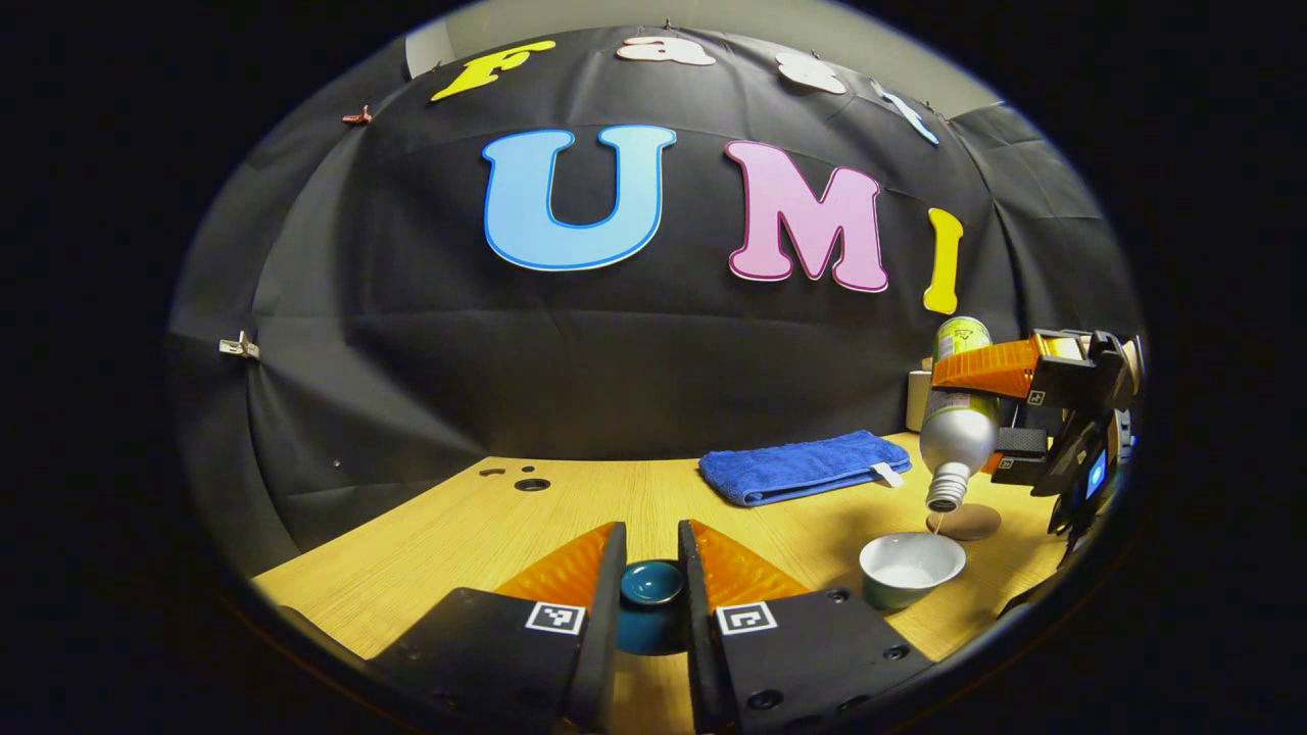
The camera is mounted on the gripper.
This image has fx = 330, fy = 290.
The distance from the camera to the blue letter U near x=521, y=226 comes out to 42.6 cm.
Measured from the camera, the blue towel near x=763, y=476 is 40.2 cm away.
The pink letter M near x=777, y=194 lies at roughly 45.6 cm from the camera.
